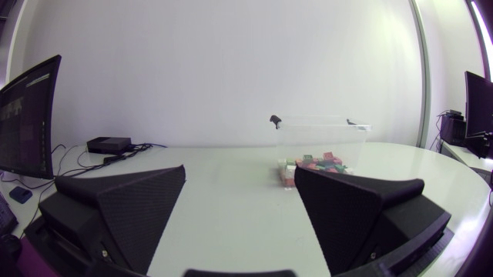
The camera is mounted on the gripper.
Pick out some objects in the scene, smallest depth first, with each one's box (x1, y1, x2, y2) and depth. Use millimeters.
clear plastic box: [270, 115, 371, 187]; 405 mm
black rectangular box: [87, 137, 131, 155]; 647 mm

